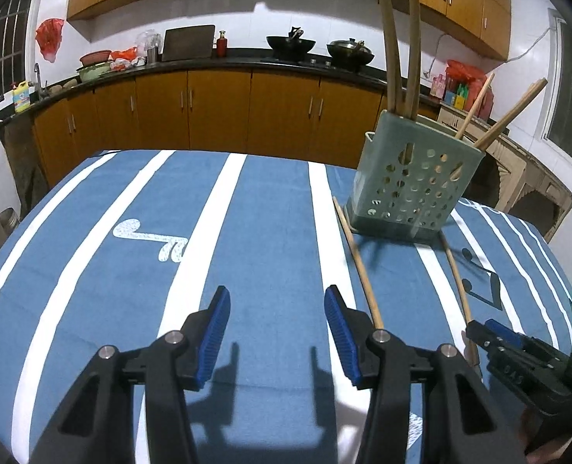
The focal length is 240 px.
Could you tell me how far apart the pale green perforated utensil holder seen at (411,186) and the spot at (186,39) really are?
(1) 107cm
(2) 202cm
2

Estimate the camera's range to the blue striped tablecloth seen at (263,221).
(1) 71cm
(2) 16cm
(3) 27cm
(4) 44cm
3

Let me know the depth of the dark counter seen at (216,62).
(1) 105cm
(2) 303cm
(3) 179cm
1

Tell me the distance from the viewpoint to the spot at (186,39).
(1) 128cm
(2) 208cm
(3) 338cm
1

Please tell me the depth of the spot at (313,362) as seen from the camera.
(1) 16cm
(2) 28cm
1

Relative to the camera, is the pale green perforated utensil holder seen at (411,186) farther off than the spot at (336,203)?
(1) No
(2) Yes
1

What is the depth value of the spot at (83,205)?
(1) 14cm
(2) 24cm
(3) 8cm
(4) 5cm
2

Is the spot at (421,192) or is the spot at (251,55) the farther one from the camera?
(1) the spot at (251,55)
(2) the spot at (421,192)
1

